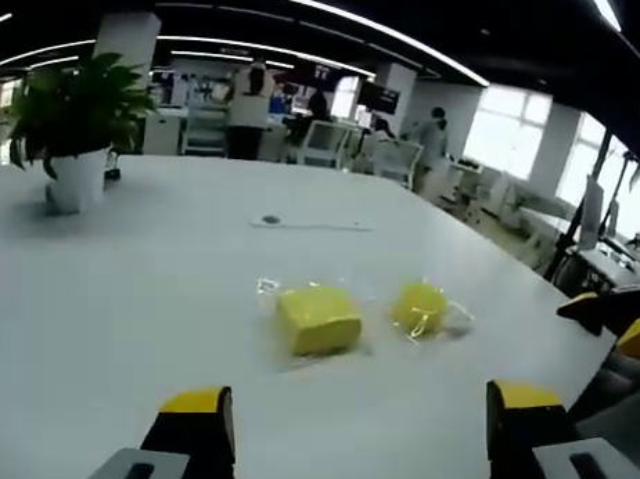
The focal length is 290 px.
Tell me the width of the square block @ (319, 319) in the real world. approx. 3.7 inches
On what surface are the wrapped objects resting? A white table in an office.
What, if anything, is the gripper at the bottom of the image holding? The gripper is not holding anything.
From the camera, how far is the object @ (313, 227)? approx. 24.9 inches
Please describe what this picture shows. Two yellow items in clear plastic wrapping lie in front of a gripper, with a thin white object and a potted plant beyond them and people in the background.
